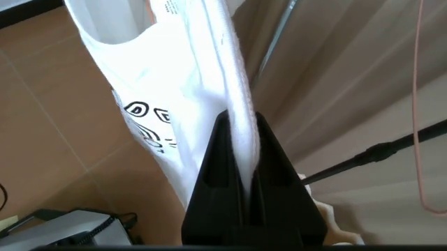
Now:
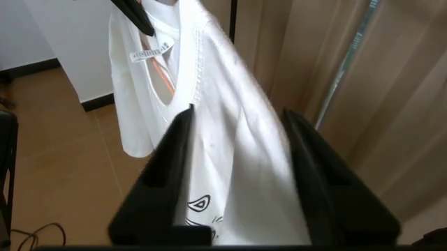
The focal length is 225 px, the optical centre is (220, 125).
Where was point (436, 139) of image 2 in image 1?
[382, 59]
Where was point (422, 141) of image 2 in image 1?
[370, 61]
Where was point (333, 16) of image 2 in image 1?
out of view
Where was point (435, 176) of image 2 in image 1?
[375, 93]
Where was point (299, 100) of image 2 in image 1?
[253, 17]
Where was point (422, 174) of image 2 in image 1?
[364, 93]
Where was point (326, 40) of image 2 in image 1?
out of view
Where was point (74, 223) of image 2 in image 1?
[10, 175]
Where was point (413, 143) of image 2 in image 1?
[362, 64]
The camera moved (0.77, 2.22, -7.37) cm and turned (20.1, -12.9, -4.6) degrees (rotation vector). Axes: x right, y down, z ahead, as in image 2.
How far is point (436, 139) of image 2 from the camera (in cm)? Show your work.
In image 1: (382, 59)
Lens distortion: small
Without the rotation = (382, 59) rotated by (-20.1, 12.9, 4.6) degrees = (470, 152)
Disparity in x = 470 − 436 = 34 px
Pixels from centre = 470 − 220 = 250 px
Depth = (focal length × move right − pixels from centre × move ahead) ÷ disparity = (225 × 0.77 − 250 × (-7.37)) ÷ 34 = (173.25 − (-1842.5)) ÷ 34 = 2015.75 ÷ 34 = 59.3 cm
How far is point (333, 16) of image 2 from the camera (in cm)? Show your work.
In image 1: out of view, so can't triangulate
Estimated depth ≈ 63.5 cm
